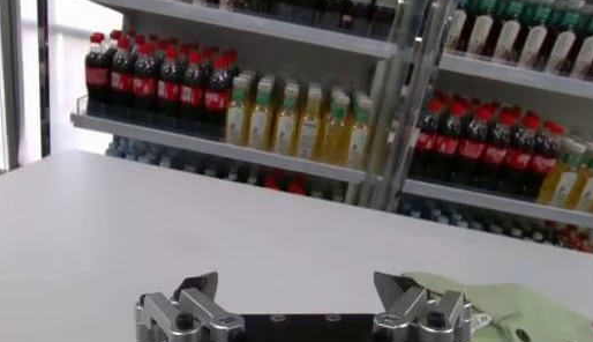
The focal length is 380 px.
Of pixel [225, 170] and pixel [336, 39], which lies nearer to the camera?
Of pixel [336, 39] and pixel [225, 170], the one nearer the lens is pixel [336, 39].

Can you see whether pixel [81, 194] or pixel [523, 334] is farther from the camera?
Between pixel [523, 334] and pixel [81, 194], the one that lies farther from the camera is pixel [81, 194].

Quick sanity check: pixel [360, 170] more than 70 cm out from the camera?
Yes.

Figure out whether pixel [91, 272] or pixel [10, 191] is nearer the camera.
Of pixel [10, 191] and pixel [91, 272], nearest the camera position is pixel [91, 272].

What's the straight distance from pixel [91, 272] over to pixel [360, 170]? (Unit: cm)
The actual distance between pixel [91, 272] and pixel [360, 170] is close to 86 cm.

